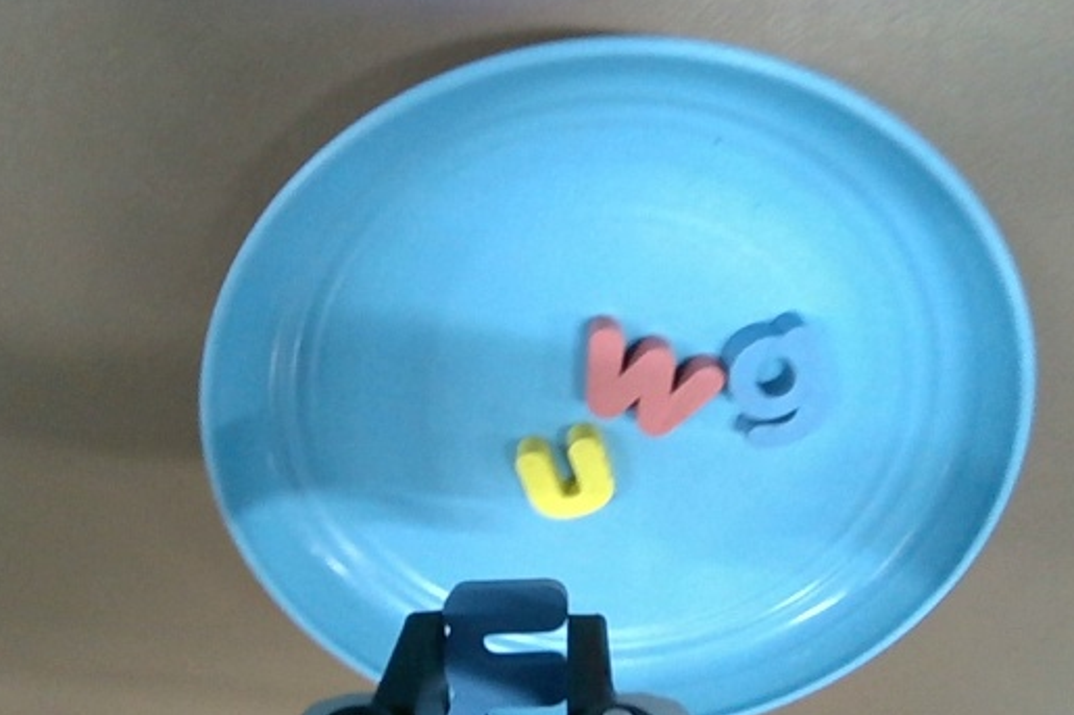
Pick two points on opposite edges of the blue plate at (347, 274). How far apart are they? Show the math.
Physical size ≈ 18.7 cm
Edges: (214, 313), (1029, 433)
Apparent size = √((1029 - 214)² + (433 - 313)²) = 824 px
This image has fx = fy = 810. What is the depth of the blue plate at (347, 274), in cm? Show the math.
Distance from the camera = focal length · physical size / apparent size = 810 · 18.7 / 824 = 18.4 cm
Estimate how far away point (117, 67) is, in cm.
17.4
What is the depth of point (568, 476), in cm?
21.6
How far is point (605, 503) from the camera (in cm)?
22.1
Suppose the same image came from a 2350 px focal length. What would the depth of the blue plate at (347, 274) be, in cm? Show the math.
Distance from the camera = focal length · physical size / apparent size = 2350 · 18.7 / 824 = 53.3 cm
